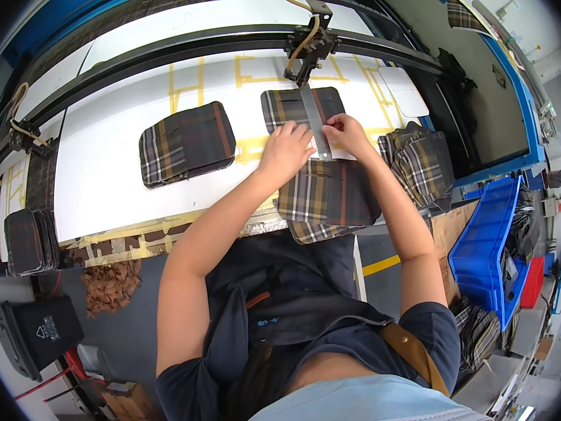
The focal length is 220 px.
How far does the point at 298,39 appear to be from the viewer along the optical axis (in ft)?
1.030

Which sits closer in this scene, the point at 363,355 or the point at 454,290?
the point at 363,355

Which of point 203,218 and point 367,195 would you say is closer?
point 203,218

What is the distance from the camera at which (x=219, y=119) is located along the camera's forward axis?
1.321 feet

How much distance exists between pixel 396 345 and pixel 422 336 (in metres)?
0.038

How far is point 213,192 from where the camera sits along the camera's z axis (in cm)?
39.9

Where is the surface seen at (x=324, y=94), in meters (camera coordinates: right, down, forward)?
(0.106, -0.286, 0.471)

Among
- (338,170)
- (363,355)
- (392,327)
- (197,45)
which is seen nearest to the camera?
(363,355)

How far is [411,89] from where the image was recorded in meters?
0.523

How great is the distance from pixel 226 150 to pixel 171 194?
0.138 m

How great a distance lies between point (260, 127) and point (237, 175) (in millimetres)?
116

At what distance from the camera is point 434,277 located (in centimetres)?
29.0

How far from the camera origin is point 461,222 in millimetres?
551

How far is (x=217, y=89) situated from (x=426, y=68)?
0.584 metres

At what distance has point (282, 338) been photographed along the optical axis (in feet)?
0.903

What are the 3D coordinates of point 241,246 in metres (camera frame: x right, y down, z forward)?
(-0.124, 0.112, 0.669)

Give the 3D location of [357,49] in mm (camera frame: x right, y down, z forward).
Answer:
(169, -360, 360)

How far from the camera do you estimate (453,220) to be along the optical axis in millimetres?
540

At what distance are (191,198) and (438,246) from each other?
0.673 metres

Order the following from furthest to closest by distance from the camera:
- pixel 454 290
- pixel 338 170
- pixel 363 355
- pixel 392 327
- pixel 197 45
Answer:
pixel 454 290 → pixel 338 170 → pixel 197 45 → pixel 392 327 → pixel 363 355

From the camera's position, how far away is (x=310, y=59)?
1.142ft

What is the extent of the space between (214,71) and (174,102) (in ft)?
0.423

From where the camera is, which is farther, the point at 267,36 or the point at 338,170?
the point at 338,170
